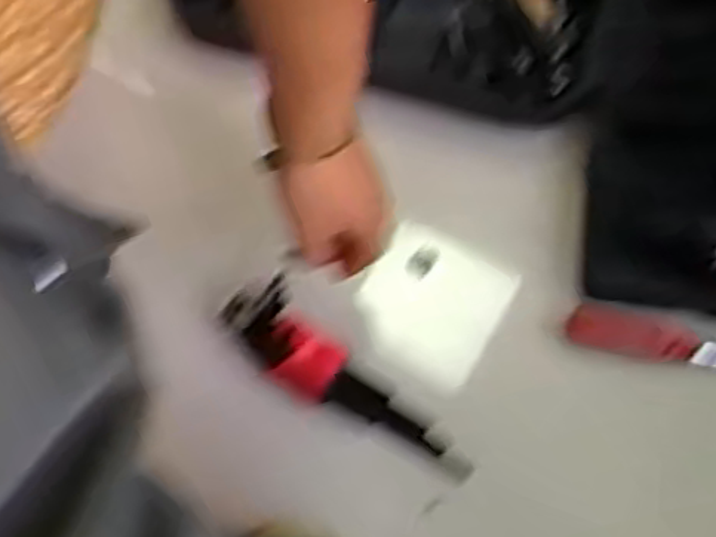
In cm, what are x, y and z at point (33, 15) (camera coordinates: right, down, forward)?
(-15.7, -12.2, 46.3)

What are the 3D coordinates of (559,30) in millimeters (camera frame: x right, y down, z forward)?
(151, -179, 736)

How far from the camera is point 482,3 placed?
74.9cm

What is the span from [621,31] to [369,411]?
34.1 cm

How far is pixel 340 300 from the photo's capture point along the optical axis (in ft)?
2.573

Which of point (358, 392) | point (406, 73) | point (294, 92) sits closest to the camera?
point (294, 92)

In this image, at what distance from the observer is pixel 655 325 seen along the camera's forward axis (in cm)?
65.7

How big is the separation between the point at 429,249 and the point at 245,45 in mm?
214

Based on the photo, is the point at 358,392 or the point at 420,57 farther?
the point at 420,57

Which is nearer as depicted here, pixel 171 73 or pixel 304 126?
pixel 304 126

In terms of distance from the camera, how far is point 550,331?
0.690 metres

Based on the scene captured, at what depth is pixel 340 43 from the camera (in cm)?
43.2

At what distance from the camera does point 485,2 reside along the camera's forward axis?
0.751 m

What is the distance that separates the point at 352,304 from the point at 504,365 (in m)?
0.137

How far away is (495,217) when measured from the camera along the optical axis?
69.5cm

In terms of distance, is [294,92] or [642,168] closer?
[294,92]

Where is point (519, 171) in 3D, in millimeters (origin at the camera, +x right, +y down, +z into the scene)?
(112, -68, 681)

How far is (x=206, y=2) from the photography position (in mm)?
755

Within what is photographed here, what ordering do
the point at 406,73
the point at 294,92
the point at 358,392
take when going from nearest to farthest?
the point at 294,92
the point at 358,392
the point at 406,73

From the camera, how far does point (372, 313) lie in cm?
77.2

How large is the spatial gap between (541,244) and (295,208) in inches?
8.88

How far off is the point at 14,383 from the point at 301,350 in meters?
0.443

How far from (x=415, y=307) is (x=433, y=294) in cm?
2.0
